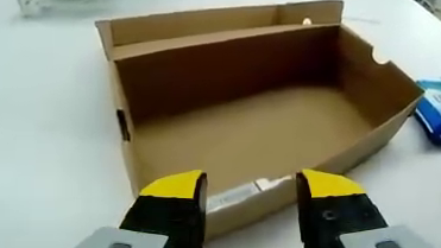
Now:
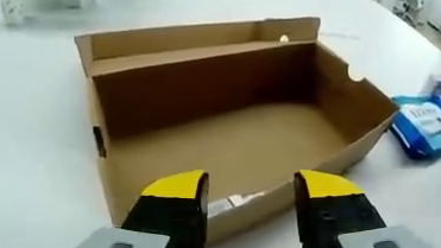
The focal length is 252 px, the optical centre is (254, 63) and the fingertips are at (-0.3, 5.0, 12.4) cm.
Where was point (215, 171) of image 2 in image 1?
[236, 157]
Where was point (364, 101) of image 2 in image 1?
[389, 84]
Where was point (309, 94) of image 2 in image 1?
[332, 77]
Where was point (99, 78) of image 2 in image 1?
[121, 62]
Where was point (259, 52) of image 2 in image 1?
[282, 35]
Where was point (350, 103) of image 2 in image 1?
[374, 87]
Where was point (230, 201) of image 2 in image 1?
[256, 185]
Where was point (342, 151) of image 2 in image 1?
[366, 136]
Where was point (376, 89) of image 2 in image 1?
[401, 72]
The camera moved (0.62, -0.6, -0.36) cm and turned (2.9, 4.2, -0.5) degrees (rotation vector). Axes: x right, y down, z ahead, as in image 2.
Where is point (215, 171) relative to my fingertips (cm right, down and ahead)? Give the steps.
Match in image 1: (236, 157)
Lens distortion: small
Without the rotation = (236, 157) rotated by (-2.9, -4.2, 0.5) degrees = (216, 172)
Parallax in x = 216 - 215 = 1 px, too small to triangulate
Depth by eye ≈ 24.0 cm
Right of the camera ≈ -4.0 cm
Down from the camera ≈ 11.2 cm
Offset = (right, down, depth) - fingertips = (-4.0, 11.2, 24.0) - (-0.3, 5.0, 12.4) = (-3.7, 6.2, 11.6) cm
If I closed now, would that point be between the fingertips? no
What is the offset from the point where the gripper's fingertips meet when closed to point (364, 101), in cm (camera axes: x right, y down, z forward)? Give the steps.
Match in image 1: (389, 84)
Lens distortion: too large to triangulate
Depth by eye ≈ 28.9 cm
Right of the camera ≈ 13.6 cm
Down from the camera ≈ 4.8 cm
Offset = (right, down, depth) - fingertips = (13.6, 4.8, 28.9) - (-0.3, 5.0, 12.4) = (13.9, -0.2, 16.5) cm
If I closed now, would that point be between the fingertips? no
